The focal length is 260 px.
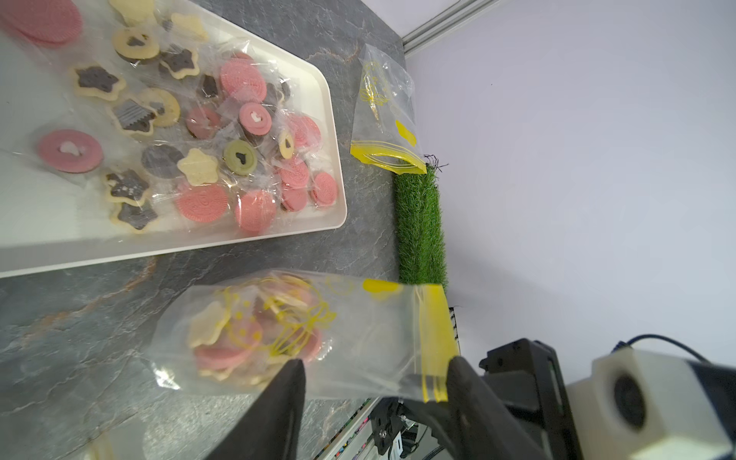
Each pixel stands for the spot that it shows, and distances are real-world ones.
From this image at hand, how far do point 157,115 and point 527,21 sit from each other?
28.94 inches

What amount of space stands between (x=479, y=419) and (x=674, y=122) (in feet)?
2.349

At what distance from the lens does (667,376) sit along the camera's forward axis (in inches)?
3.49

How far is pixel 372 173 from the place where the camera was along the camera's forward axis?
506 millimetres

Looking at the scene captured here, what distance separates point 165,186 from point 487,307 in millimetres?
737

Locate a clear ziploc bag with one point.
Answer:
(279, 335)

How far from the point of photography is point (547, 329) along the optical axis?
637 mm

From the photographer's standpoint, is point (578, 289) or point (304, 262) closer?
point (304, 262)

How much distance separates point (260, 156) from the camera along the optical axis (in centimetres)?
26.5

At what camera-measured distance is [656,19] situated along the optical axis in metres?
0.478

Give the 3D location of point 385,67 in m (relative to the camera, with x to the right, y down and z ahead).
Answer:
(0.028, -0.289, 0.499)

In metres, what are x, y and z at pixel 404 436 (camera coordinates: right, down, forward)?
(0.063, 0.368, 0.486)

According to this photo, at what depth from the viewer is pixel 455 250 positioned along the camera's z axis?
738 millimetres

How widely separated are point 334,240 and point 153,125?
24.7 cm

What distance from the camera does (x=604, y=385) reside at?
0.370ft

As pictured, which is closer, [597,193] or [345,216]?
[345,216]

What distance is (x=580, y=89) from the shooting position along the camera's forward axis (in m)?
0.549

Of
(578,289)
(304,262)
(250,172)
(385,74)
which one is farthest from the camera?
(578,289)
